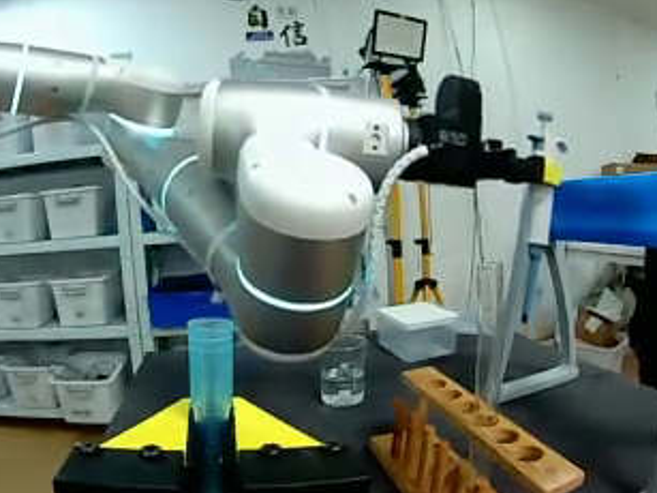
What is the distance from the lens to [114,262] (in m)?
2.254

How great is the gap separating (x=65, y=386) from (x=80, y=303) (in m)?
0.400

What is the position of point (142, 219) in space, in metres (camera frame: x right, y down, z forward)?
(-0.817, -0.120, 1.871)

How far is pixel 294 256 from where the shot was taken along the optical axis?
0.318 meters

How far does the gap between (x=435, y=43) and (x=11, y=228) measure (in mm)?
2721

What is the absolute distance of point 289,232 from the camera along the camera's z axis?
309mm

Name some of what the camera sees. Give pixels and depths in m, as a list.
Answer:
- rack (480, 468): 0.351 m

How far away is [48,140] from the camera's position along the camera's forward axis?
172.7 centimetres

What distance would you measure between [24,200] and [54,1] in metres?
1.425

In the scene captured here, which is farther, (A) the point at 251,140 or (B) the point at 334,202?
(A) the point at 251,140

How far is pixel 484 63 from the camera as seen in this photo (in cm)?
282.0

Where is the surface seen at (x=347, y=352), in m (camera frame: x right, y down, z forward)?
(0.027, 0.131, 0.557)

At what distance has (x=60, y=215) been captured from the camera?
179.7cm

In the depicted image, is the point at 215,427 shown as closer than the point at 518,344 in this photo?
Yes

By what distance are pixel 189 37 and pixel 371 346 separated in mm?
2244

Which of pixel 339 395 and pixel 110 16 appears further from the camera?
pixel 110 16

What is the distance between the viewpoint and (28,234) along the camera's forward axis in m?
1.761

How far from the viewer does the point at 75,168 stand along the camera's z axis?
6.846 feet
